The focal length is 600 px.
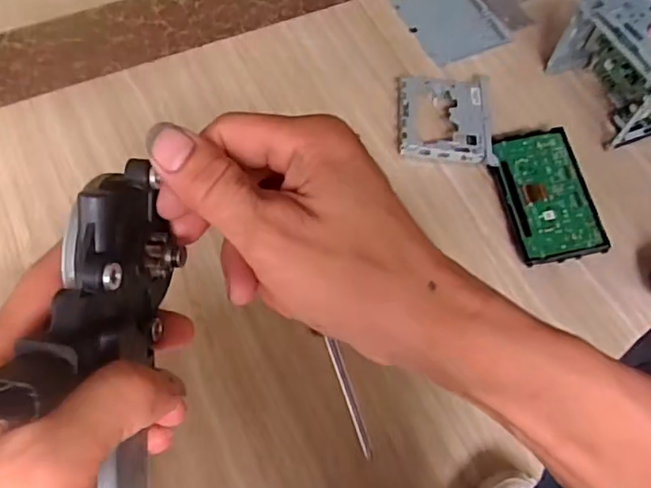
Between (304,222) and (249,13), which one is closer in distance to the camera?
(304,222)

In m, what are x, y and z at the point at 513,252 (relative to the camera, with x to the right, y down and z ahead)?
(0.260, 0.012, 0.850)

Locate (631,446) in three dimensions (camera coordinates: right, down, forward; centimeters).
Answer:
(11.4, 7.5, 23.2)

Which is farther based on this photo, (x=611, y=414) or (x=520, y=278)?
(x=520, y=278)

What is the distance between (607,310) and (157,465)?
0.62 m

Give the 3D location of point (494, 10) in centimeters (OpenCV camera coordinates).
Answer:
(29.1, -40.3, 105.1)

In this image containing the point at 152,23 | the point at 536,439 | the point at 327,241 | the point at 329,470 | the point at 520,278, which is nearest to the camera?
the point at 327,241

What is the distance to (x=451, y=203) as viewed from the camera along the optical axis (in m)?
0.89

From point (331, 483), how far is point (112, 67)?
68.9cm

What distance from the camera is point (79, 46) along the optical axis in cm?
94.6

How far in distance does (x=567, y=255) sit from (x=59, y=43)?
0.83 metres

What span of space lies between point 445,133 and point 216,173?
2.448 feet

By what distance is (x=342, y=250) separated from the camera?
0.21m

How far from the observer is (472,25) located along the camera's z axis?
1.03m

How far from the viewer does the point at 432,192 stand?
0.90m

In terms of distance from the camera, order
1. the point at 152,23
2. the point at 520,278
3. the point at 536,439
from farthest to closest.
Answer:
the point at 152,23 → the point at 520,278 → the point at 536,439

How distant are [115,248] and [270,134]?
0.07 metres

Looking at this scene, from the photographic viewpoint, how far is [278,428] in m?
0.72

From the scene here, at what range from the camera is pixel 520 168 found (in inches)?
35.01

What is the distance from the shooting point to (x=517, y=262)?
2.769 ft

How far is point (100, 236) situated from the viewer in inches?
8.52

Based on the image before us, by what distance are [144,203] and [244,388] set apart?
1.746ft

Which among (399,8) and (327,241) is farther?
(399,8)
